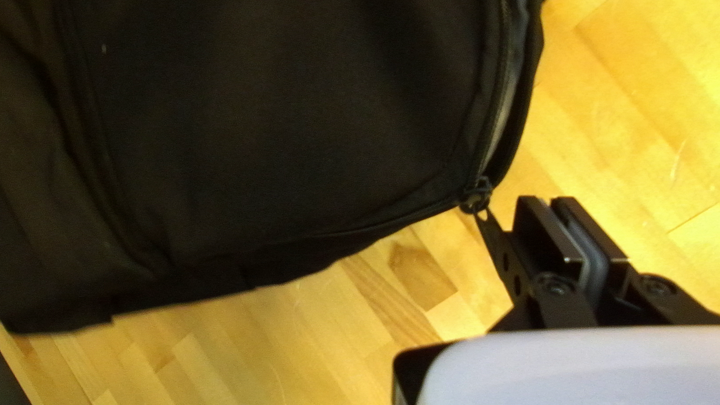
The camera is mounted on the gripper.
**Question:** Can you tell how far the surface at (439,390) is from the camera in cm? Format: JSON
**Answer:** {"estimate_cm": 7.4}

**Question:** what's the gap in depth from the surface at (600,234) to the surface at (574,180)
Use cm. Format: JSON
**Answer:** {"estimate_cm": 13.3}

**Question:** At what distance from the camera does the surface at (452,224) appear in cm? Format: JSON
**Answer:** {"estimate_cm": 28.8}

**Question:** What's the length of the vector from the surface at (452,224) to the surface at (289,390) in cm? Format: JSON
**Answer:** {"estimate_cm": 17.5}

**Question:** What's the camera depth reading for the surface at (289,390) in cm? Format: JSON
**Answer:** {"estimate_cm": 34.4}

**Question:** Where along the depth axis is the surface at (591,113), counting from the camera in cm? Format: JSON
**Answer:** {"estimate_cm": 25.7}

